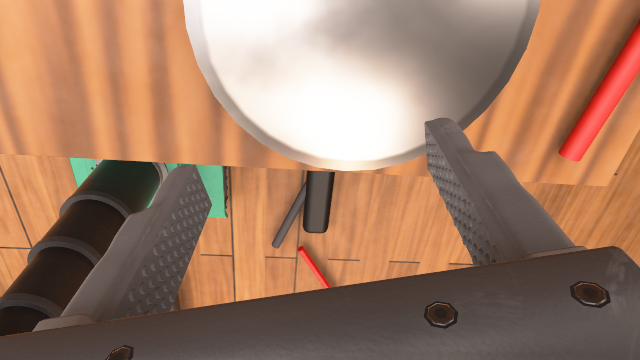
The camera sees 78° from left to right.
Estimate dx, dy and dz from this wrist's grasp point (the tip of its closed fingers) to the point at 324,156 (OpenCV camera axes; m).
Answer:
(0.007, -0.015, 0.192)

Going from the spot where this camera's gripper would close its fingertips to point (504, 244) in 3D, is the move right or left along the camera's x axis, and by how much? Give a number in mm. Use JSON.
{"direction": "right", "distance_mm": 43}

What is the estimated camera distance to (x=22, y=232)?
59.36 inches

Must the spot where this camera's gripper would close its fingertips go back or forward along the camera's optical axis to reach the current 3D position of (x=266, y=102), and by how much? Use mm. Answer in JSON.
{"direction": "forward", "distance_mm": 163}

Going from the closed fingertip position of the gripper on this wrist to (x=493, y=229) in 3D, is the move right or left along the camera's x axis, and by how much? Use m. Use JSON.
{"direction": "right", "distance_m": 0.042}

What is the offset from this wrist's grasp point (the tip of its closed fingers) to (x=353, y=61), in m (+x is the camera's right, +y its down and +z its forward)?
(0.029, -0.085, 0.149)

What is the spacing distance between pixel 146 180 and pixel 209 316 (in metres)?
1.050

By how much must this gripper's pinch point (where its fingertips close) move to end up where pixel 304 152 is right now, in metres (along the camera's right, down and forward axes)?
(-0.010, -0.018, 0.190)

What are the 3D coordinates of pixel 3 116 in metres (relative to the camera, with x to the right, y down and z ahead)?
(-0.301, -0.060, 0.376)

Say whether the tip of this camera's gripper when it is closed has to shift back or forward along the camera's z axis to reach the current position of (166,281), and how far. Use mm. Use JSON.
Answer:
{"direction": "back", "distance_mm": 37}

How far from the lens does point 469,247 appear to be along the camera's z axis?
10.6 centimetres

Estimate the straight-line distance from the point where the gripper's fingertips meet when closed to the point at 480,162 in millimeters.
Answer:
64

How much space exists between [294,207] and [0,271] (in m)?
1.247

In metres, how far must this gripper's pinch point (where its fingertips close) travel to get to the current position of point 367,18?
0.177

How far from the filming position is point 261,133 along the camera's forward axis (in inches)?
13.11

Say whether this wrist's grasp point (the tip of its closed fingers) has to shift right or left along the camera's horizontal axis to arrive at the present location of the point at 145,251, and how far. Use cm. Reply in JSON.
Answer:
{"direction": "left", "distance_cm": 4.5}

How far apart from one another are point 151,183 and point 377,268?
101.1 cm

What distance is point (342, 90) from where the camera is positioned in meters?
0.313

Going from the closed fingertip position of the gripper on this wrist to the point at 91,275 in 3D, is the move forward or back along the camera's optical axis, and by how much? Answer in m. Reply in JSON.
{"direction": "back", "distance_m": 0.049}

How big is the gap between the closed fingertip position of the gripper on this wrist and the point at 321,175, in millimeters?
1201
